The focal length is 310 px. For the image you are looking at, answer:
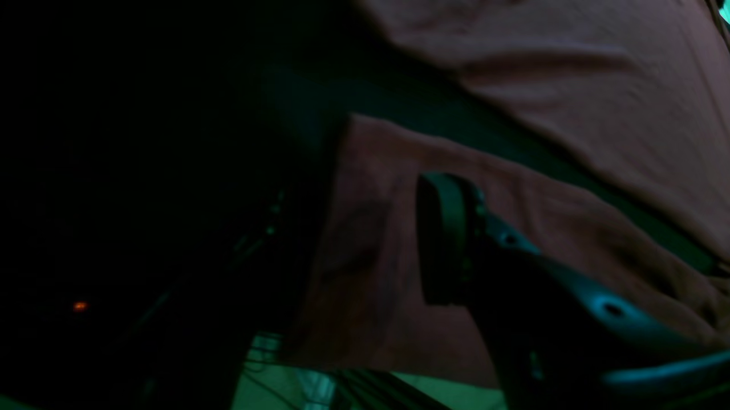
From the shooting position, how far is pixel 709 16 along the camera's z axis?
32.3cm

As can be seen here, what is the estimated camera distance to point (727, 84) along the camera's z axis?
303 millimetres

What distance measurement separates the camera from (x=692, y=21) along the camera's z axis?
0.30 metres

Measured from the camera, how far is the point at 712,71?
0.965 feet

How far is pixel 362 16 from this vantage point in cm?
14.1

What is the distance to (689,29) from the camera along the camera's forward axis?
0.946ft

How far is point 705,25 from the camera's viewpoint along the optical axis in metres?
0.31
